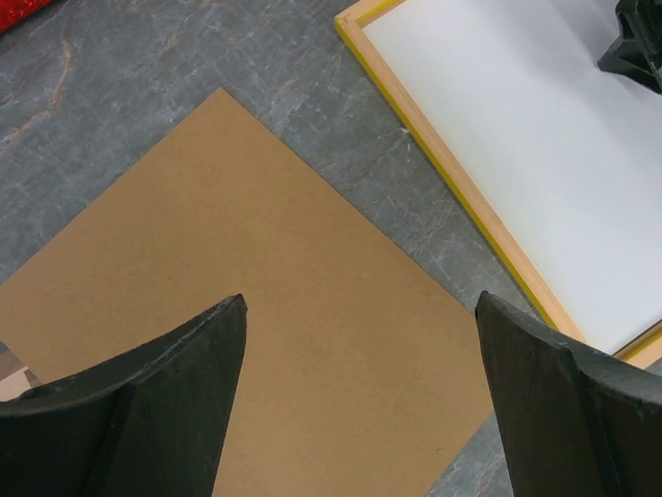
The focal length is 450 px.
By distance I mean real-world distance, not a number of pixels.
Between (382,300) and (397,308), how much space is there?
0.016 metres

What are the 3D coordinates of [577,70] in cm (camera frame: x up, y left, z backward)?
(17.7, -24.5, -42.5)

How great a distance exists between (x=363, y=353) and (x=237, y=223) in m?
0.171

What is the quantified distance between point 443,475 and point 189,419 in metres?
0.369

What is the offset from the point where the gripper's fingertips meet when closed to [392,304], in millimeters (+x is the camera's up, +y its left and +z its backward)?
(-34, -47, -266)

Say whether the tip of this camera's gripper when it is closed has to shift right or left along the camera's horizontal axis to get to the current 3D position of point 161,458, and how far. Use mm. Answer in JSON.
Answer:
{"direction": "left", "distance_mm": 44}

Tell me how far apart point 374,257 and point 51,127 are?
0.356 metres

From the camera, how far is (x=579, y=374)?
0.261 feet

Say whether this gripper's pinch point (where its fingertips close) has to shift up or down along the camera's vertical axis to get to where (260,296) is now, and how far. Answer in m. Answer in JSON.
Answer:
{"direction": "down", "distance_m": 0.026}

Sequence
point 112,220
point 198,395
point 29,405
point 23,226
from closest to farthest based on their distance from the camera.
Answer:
point 29,405 → point 198,395 → point 112,220 → point 23,226

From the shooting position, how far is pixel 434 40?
44.1 centimetres

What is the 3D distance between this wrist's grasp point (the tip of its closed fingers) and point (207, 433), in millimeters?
61

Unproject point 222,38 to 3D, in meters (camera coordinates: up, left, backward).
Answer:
(0.215, 0.110, -0.470)

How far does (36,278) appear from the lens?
43.0 cm

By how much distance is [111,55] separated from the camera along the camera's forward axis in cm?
48.1

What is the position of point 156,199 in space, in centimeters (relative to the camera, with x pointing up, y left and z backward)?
(4.7, 16.6, -44.3)

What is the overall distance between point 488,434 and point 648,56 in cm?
34.6

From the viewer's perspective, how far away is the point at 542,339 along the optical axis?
0.099 meters

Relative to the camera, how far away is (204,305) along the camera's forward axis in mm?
423

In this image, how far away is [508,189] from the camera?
0.419 metres

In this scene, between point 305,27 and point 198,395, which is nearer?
point 198,395

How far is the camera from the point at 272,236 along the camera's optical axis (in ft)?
1.414

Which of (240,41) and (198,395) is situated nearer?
(198,395)

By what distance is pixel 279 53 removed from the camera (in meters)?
0.462

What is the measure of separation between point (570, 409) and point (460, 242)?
0.354m

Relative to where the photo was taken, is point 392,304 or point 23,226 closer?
point 392,304

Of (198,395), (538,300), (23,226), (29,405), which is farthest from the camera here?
(23,226)
